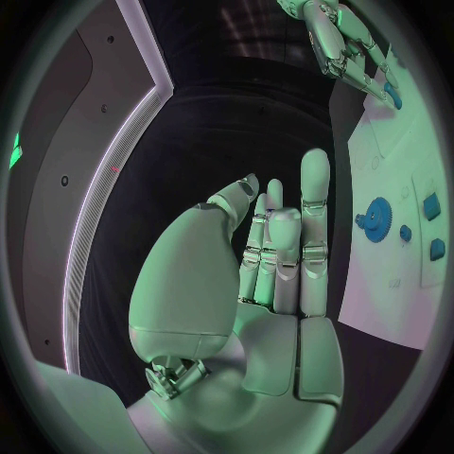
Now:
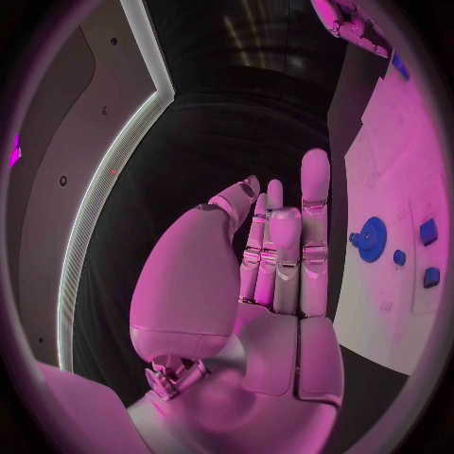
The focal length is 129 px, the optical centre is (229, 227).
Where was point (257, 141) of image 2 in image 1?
[259, 131]
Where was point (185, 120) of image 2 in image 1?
[186, 114]
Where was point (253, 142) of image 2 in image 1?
[254, 132]
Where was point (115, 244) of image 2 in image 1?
[119, 240]
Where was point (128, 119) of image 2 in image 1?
[127, 116]
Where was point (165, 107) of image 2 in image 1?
[165, 101]
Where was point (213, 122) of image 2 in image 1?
[213, 114]
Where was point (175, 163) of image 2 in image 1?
[177, 156]
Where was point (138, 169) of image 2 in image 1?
[139, 165]
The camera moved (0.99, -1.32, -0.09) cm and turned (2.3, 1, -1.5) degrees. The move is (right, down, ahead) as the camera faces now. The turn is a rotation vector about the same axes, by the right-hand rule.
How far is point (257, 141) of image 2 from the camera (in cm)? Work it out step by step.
In image 1: (259, 131)
Lens distortion: too large to triangulate
Depth ≈ 73.5 cm
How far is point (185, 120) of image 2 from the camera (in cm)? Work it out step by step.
In image 1: (186, 114)
Lens distortion: too large to triangulate
Depth ≈ 96.2 cm
